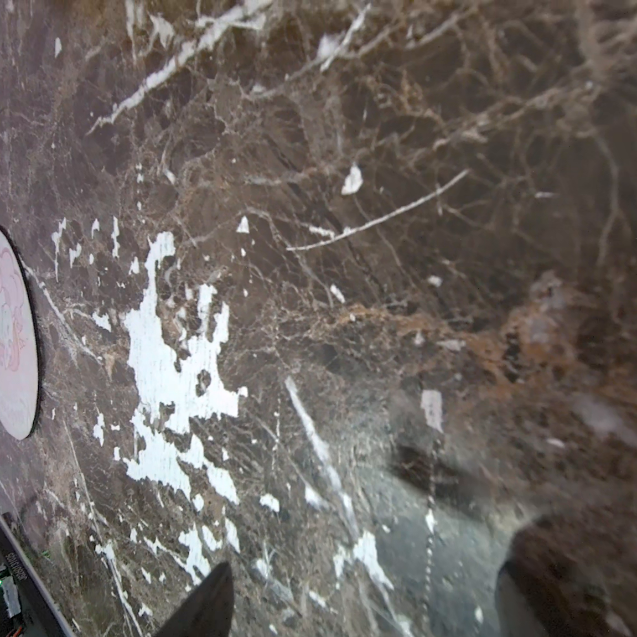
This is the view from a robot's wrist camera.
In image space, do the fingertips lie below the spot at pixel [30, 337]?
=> Yes.
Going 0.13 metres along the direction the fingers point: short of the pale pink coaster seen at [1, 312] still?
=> Yes.
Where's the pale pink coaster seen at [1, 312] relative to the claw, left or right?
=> The answer is left.
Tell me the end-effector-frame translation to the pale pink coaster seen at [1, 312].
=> Shift 0.317 metres left, 0.041 metres down and 0.231 metres forward.
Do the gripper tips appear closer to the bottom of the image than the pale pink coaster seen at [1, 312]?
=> Yes.
